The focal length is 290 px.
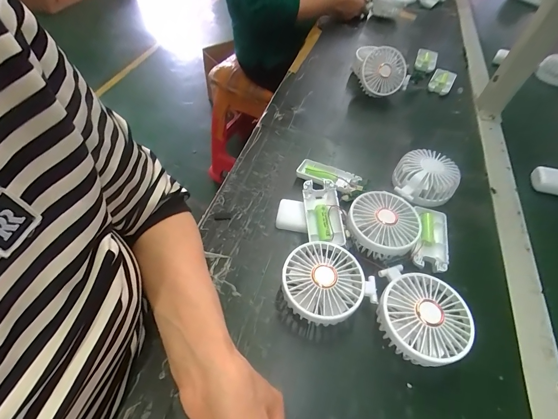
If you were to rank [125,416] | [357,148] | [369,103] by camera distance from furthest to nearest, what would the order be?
[369,103], [357,148], [125,416]

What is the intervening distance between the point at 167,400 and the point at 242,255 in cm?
16.4

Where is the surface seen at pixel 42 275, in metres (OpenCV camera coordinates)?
(-0.141, 0.039, 0.174)

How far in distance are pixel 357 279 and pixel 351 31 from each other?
74.0 centimetres

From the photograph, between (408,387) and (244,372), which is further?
(408,387)

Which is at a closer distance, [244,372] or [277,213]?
[244,372]

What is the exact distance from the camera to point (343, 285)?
0.999 ft

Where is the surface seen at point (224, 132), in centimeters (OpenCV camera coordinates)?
(-22.6, -32.2, 121.5)

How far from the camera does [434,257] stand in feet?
1.214

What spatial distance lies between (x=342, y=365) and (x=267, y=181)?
261 mm

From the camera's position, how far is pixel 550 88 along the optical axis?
0.703m

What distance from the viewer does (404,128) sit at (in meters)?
0.558

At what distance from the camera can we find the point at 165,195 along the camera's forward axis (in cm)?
30.9

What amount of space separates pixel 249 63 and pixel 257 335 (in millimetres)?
887

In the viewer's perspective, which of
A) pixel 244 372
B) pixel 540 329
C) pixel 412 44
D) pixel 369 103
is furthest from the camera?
pixel 412 44

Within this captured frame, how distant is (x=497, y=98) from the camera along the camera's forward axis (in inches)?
22.02

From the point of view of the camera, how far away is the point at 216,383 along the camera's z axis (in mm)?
212

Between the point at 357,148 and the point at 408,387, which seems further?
the point at 357,148

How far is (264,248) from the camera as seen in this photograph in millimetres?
376

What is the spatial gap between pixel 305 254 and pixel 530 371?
0.262 metres

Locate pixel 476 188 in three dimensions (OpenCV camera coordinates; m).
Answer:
(0.312, -0.034, 0.462)

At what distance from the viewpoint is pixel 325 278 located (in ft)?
1.000

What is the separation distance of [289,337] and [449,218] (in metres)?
0.285
